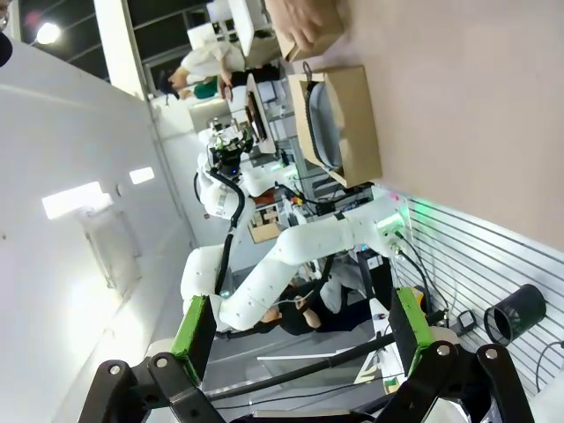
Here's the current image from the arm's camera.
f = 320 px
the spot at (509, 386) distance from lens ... 70 mm
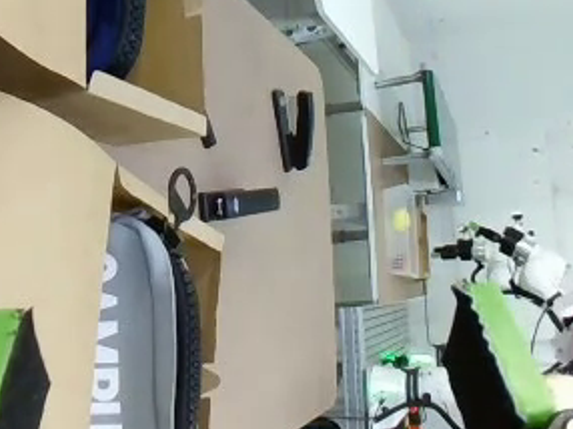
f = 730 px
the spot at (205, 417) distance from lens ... 603 mm
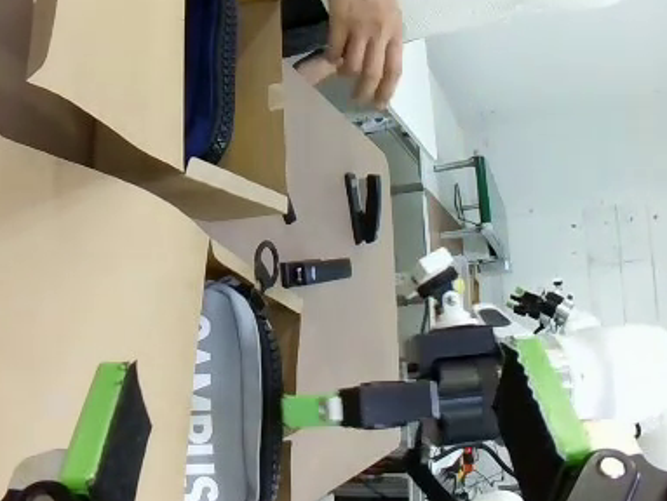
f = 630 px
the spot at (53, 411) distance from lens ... 302 mm
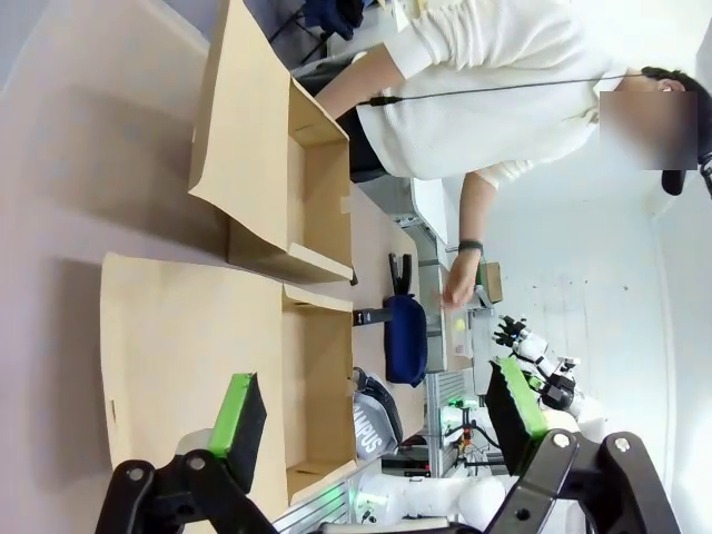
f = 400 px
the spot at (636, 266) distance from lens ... 3001 mm
